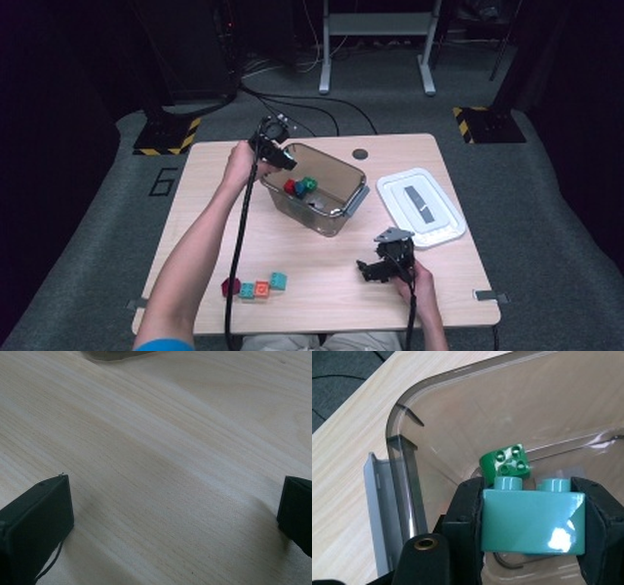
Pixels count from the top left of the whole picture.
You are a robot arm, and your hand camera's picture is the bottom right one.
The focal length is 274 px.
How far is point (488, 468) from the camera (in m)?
0.270
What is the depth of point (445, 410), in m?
0.196
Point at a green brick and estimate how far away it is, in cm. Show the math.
Position in the image: (507, 460)
Edges: (481, 471), (527, 459)
Size in the image = √((527 - 481)² + (471 - 459)²) = 48 px
True size ≈ 4.8 cm
Depth = focal length · true size / size in the image = 274 · 4.8 / 48 = 27.4 cm
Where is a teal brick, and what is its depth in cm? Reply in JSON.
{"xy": [531, 522], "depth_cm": 9.2}
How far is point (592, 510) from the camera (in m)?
0.085
